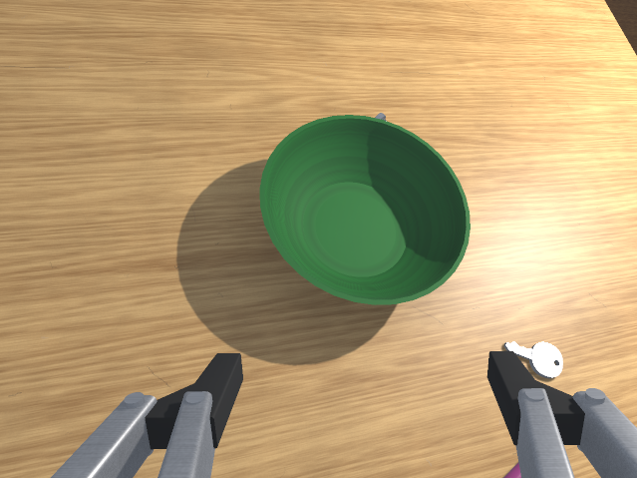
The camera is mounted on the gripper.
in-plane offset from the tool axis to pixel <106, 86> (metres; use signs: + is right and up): [-0.180, +0.070]
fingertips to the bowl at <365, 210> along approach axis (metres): 0.216
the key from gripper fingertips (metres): 0.230
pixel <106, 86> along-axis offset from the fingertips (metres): 0.239
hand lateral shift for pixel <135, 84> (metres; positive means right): -0.163
